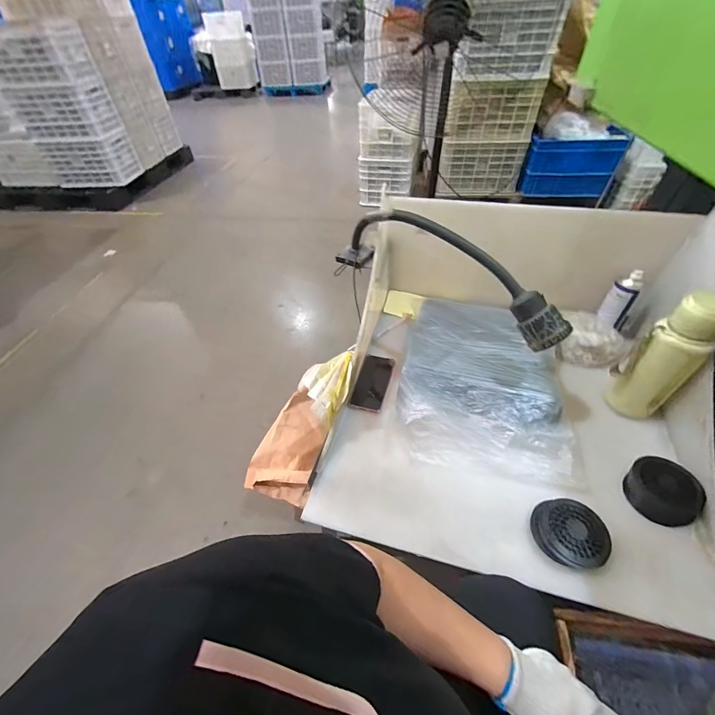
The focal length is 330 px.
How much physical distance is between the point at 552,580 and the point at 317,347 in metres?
1.272

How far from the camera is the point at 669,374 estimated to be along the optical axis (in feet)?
1.972

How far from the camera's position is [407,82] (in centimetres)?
214.1

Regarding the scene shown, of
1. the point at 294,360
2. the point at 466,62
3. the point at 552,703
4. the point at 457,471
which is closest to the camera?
the point at 552,703

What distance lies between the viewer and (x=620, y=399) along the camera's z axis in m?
0.674

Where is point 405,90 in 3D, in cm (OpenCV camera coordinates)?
(31.7, -174.9, 217.2)

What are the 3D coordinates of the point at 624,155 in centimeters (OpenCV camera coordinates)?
(148.1, -111.9, 183.7)

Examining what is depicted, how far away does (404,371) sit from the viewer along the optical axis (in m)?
0.697

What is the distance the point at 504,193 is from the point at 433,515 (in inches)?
83.72

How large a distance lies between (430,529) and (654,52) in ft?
3.991

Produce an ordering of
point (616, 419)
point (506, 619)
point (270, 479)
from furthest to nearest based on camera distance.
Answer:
point (270, 479)
point (616, 419)
point (506, 619)

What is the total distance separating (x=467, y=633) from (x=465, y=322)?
0.584 m

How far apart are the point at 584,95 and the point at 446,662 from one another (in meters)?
1.544

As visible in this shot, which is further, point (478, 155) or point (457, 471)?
point (478, 155)

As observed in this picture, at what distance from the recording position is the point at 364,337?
0.721m

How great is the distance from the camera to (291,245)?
2022 millimetres

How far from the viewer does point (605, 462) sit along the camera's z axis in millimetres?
656

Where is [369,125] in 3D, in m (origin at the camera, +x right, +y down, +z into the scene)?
(0.076, -1.447, 2.063)

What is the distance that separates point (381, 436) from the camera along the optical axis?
2.237 feet

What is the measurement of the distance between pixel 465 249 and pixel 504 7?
181.1 centimetres

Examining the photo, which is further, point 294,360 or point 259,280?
point 259,280

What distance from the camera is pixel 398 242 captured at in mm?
894

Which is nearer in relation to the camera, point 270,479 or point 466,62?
point 270,479
